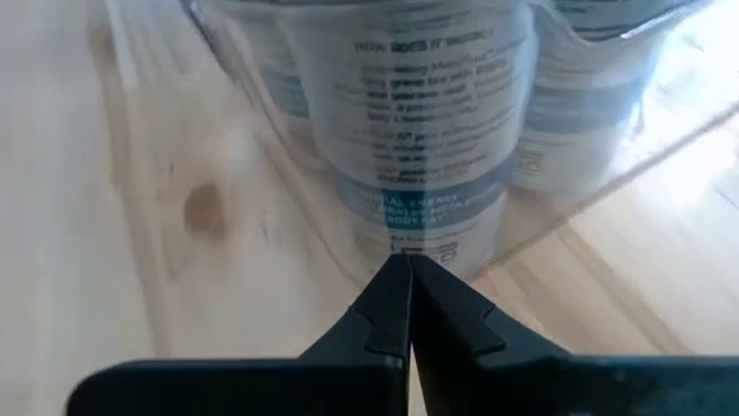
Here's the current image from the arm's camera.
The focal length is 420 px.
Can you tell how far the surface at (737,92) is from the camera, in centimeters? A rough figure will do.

19 cm

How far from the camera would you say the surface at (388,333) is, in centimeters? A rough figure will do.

7 cm

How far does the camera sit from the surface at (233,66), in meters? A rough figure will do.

0.24 m

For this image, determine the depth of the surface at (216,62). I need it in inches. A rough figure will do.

10 in

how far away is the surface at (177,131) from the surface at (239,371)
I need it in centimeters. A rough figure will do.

20 cm

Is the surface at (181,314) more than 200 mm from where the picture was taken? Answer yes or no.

no

